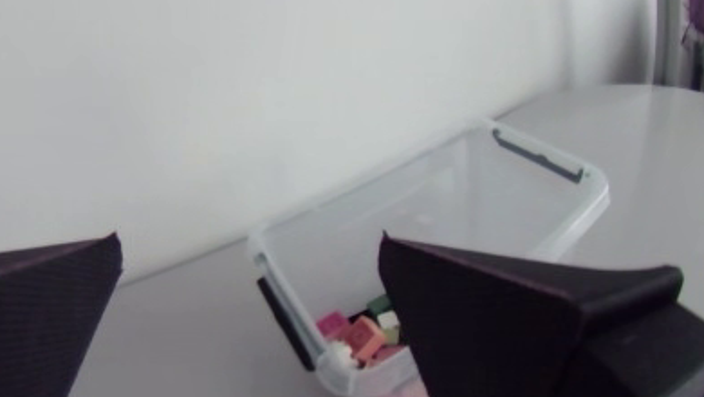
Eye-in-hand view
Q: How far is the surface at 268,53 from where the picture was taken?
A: ~516 mm.
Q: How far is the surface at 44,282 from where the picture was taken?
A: ~58 mm.
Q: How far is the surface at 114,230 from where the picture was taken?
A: ~520 mm.
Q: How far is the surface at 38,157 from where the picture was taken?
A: ~419 mm.
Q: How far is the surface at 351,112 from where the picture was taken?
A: ~625 mm.
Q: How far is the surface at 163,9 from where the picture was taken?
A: ~420 mm.
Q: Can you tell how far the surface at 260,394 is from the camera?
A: ~397 mm.
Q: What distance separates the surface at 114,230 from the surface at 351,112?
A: ~400 mm.
